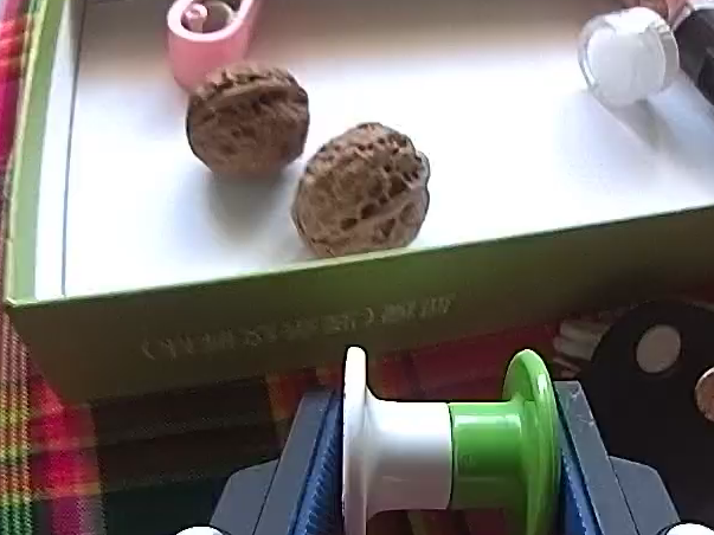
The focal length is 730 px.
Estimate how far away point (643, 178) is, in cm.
19.8
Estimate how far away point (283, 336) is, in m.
0.13
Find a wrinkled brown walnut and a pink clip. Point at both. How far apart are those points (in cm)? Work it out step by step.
Wrinkled brown walnut: at (364, 186), depth ≈ 14.7 cm
Pink clip: at (199, 46), depth ≈ 18.2 cm
Difference in the image plane ≈ 6.2 cm
Depth difference = 18.2 - 14.7 = 3.5 cm
Distance = sqrt(difference in the image plane^2 + depth difference^2) = sqrt(6.2^2 + 3.5^2) = 7.1 cm
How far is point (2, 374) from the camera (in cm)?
13.3
